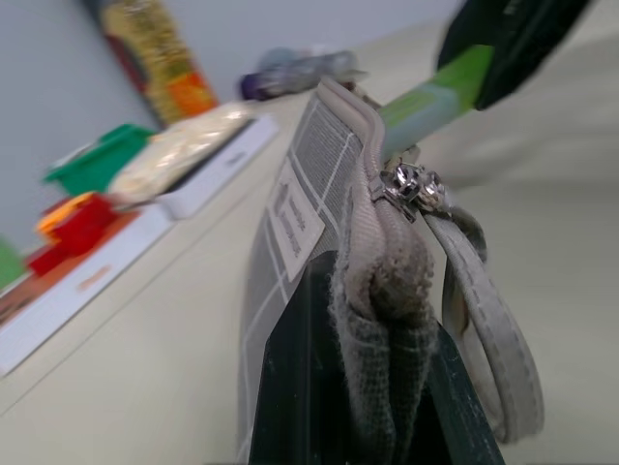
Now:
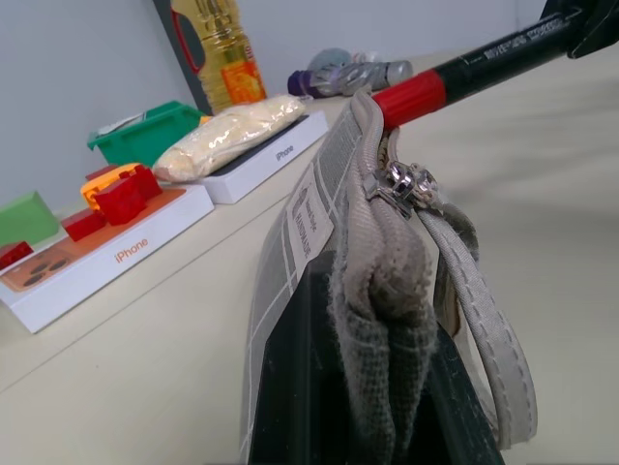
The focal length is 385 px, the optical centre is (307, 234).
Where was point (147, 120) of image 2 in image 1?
[100, 147]
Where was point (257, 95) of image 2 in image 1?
[206, 105]
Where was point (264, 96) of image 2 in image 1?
[213, 105]
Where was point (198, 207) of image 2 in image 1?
[156, 226]
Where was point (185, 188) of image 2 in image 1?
[140, 209]
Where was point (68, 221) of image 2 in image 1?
[30, 258]
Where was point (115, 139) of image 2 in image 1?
[72, 170]
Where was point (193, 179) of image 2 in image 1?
[148, 199]
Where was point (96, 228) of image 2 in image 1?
[58, 261]
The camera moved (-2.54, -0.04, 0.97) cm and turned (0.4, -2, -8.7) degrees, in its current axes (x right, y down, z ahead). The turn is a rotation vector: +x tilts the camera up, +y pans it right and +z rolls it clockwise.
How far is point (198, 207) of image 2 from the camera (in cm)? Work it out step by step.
Same point in image 1: (156, 226)
Lens distortion: small
With the camera's turn undone = (156, 226) rotated by (-0.4, 2, 8.7) degrees = (174, 207)
Disparity in x = 174 − 198 = -24 px
Pixels from centre = 174 − 307 = -133 px
Depth = (focal length × move right − pixels from centre × move ahead) ÷ disparity = (385 × (-2.54) − (-133) × 0.97) ÷ (-24) = (-977.9 − (-129.01)) ÷ (-24) = -848.89 ÷ (-24) = 35.4 cm
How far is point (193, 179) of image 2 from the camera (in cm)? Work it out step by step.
Same point in image 1: (148, 199)
Lens distortion: small
With the camera's turn undone = (148, 199) rotated by (-0.4, 2, 8.7) degrees = (170, 180)
Disparity in x = 170 − 193 = -23 px
Pixels from centre = 170 − 307 = -137 px
Depth = (focal length × move right − pixels from centre × move ahead) ÷ disparity = (385 × (-2.54) − (-137) × 0.97) ÷ (-23) = (-977.9 − (-132.89)) ÷ (-23) = -845.01 ÷ (-23) = 36.7 cm
